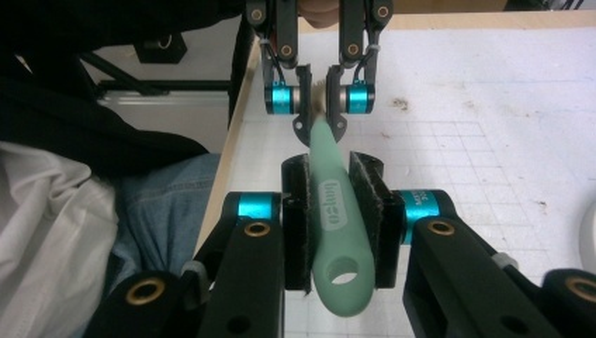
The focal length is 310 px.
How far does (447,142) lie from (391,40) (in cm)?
20.8

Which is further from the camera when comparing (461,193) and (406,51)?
(406,51)

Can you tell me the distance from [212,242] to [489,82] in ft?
1.269

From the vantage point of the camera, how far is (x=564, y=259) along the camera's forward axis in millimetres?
208

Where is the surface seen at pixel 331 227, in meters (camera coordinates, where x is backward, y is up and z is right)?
(-0.086, -0.016, 0.009)

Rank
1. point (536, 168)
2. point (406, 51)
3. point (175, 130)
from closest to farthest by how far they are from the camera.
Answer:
point (536, 168)
point (406, 51)
point (175, 130)

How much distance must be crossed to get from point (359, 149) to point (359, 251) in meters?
0.215

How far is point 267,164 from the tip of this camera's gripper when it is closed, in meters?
0.173

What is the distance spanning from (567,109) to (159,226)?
44.3cm

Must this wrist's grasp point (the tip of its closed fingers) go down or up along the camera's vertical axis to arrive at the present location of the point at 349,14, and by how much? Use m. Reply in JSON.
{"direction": "up", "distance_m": 0.087}

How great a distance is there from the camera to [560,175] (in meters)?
0.256

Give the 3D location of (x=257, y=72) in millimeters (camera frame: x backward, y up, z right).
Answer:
(-386, 122, -50)

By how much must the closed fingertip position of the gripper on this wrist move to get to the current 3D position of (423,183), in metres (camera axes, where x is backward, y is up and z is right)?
(-0.146, -0.004, 0.098)

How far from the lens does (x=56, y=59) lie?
1.198 ft

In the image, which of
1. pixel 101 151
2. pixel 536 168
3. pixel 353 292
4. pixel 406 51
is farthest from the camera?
pixel 406 51

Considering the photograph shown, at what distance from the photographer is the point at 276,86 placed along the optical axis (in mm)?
168

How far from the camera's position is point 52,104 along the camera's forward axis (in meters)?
0.256

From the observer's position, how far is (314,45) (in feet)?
1.393

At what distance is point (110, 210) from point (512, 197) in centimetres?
35.9

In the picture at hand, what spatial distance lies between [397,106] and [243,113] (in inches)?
6.53

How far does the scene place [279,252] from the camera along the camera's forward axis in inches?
2.45

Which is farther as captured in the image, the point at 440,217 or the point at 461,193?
the point at 461,193

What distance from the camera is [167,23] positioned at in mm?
274

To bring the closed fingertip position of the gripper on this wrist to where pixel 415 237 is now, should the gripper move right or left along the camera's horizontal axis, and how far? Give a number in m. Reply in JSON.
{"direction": "right", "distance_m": 0.019}

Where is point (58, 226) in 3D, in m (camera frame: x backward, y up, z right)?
(-0.247, -0.047, -0.195)

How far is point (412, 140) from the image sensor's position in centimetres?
29.2

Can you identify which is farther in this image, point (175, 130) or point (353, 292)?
point (175, 130)
